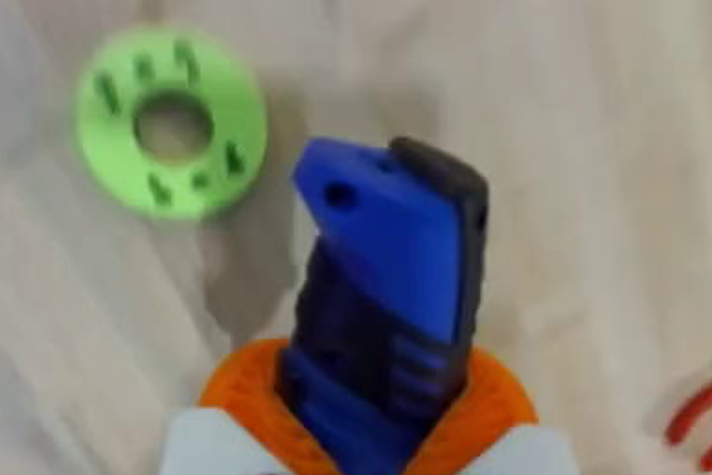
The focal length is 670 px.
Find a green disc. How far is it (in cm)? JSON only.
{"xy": [153, 63], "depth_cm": 31.1}
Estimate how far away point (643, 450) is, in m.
0.489
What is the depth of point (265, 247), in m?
0.371
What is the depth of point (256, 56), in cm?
33.9
